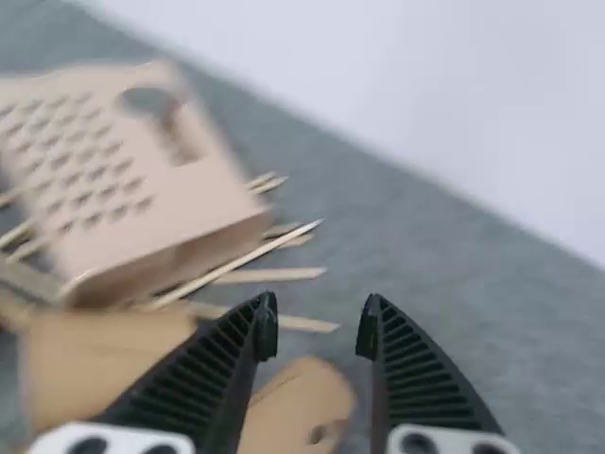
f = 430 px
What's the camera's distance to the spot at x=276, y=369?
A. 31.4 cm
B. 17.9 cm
A. 31.4 cm
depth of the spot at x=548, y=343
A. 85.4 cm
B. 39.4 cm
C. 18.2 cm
B. 39.4 cm
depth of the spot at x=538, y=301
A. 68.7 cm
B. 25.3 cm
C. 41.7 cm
C. 41.7 cm
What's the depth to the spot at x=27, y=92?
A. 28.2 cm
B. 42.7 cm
A. 28.2 cm
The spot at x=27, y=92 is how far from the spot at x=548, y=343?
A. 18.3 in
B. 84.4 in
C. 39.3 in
A. 18.3 in
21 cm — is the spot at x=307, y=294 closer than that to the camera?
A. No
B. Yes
A. No
